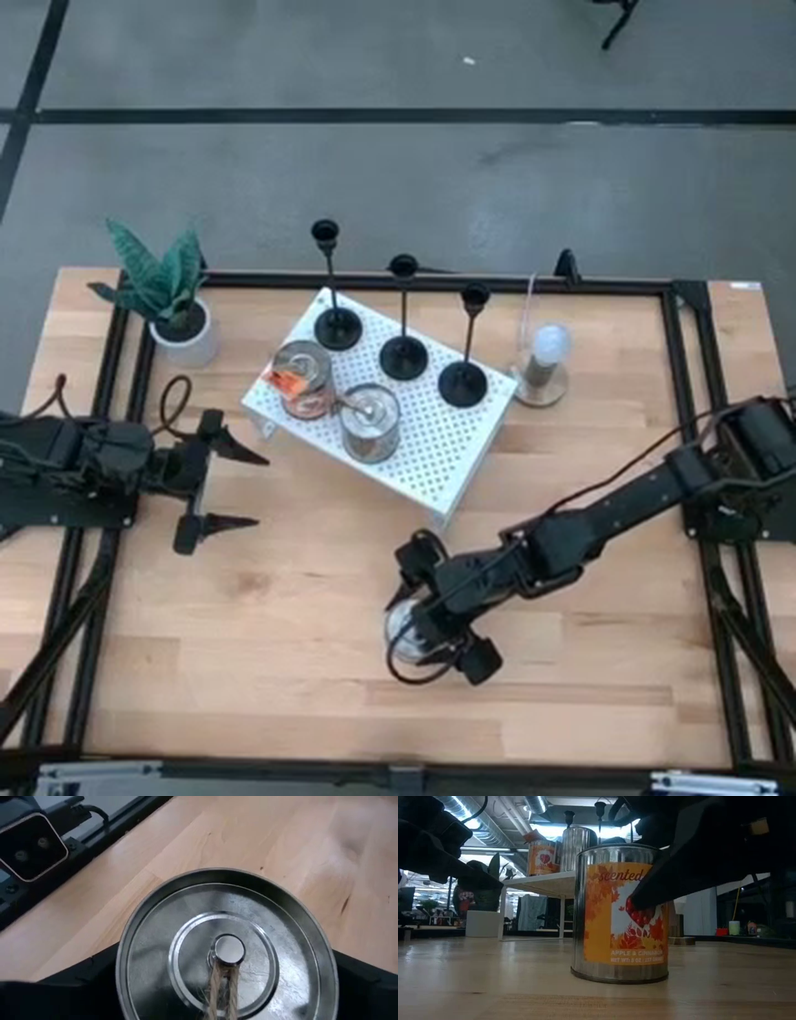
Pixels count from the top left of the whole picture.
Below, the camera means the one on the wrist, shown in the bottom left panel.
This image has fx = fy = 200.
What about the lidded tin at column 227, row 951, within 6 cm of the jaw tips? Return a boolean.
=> true
